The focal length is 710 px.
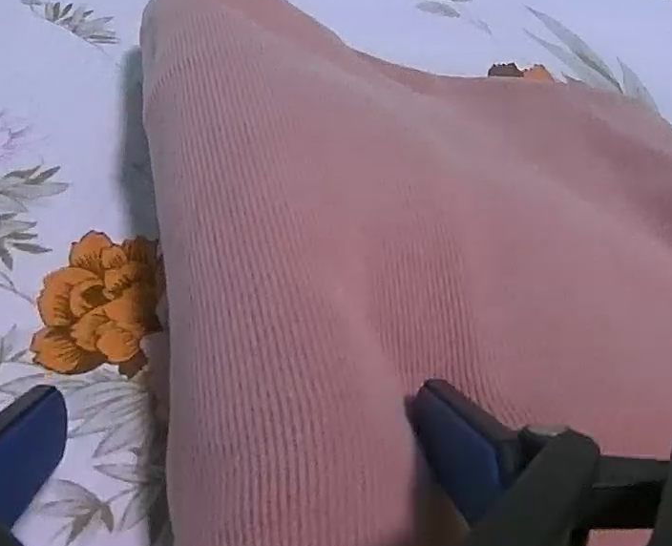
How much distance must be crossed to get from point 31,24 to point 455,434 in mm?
280

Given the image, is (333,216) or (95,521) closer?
(95,521)

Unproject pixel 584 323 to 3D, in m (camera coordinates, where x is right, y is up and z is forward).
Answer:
(0.073, -0.015, 0.198)

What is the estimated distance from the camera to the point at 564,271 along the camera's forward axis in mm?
207

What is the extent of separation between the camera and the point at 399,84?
26.3 cm

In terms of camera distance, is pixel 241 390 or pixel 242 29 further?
pixel 242 29

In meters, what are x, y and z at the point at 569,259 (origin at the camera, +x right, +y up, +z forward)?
(0.072, 0.004, 0.211)

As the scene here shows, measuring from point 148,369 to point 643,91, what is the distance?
0.386 metres

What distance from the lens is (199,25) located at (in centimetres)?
21.6

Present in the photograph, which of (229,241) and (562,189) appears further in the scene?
(562,189)

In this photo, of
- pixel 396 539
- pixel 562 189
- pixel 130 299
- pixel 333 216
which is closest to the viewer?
pixel 396 539

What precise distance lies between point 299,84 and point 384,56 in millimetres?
166

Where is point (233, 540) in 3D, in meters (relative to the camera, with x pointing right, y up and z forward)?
(-0.018, -0.049, 0.123)

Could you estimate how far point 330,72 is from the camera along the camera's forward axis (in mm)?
225

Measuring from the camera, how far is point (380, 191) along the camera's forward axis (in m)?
0.189

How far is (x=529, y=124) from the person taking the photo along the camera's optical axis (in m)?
0.271

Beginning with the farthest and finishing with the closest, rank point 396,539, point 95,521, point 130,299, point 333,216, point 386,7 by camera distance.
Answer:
point 386,7
point 130,299
point 333,216
point 95,521
point 396,539

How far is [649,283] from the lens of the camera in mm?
219

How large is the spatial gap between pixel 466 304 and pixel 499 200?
47 millimetres

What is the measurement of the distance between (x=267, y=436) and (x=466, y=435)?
0.037 meters

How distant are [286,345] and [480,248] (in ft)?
0.254

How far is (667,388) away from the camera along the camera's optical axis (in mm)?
193

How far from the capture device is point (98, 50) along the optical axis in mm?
295
